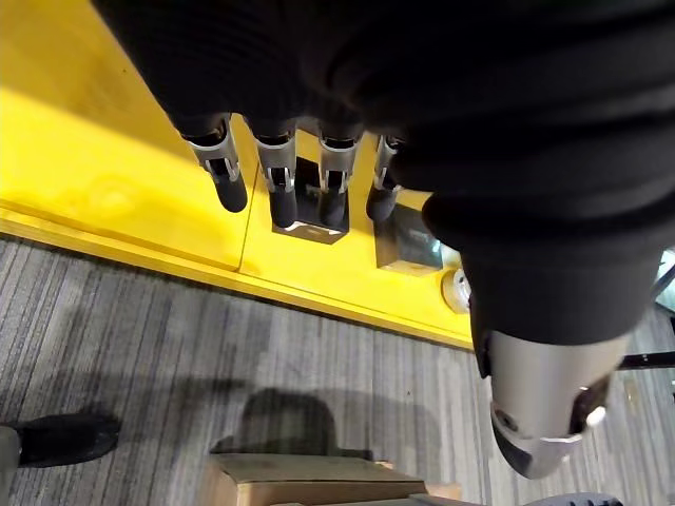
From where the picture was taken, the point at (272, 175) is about 15.5 centimetres away.
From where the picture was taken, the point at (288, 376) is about 60.9 centimetres away.
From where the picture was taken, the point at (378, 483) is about 42.5 centimetres away.
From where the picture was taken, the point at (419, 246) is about 54.8 centimetres away.
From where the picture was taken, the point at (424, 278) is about 57.1 centimetres away.
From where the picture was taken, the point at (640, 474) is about 116.6 centimetres away.
